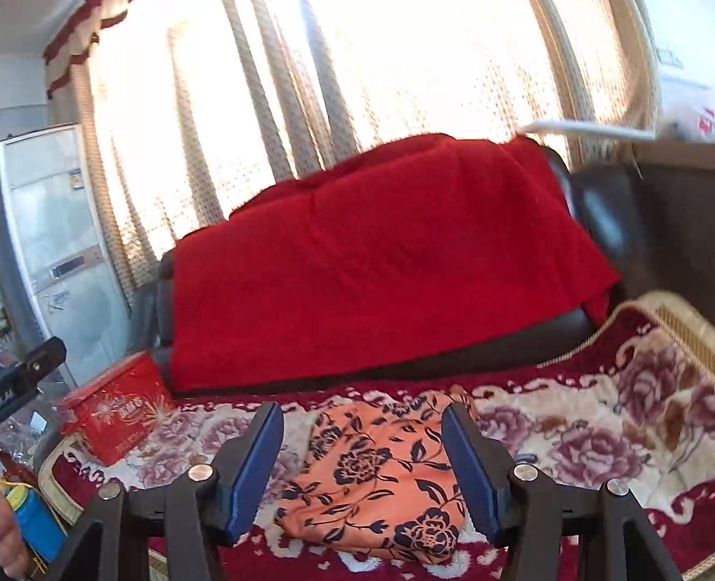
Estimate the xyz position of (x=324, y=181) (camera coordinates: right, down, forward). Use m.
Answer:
(-0.100, -0.333, 0.975)

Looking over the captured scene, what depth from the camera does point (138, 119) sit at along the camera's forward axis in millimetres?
1067

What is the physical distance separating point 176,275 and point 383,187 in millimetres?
764

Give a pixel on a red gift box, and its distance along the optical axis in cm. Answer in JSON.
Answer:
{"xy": [114, 419], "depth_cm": 63.6}

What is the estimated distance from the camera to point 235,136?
107.0 centimetres

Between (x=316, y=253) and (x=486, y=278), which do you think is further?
(x=316, y=253)

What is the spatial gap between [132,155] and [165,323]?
2.564ft

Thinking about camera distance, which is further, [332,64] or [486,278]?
[332,64]

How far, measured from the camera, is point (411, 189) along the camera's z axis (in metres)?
0.78

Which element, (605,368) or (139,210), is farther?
(139,210)

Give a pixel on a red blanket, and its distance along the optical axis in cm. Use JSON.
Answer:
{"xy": [379, 262], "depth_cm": 78.1}

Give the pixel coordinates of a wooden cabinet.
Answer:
[693,229]

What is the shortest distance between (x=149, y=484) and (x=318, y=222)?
2.478 feet

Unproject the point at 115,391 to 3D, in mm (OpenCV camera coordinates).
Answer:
(-631, 247, 666)

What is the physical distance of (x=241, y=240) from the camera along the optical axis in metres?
0.96

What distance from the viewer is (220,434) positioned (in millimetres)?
630

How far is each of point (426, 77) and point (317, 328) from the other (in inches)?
33.66

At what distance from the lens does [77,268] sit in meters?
1.11

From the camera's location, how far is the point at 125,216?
4.081ft

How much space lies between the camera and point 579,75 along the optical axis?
2.334 feet
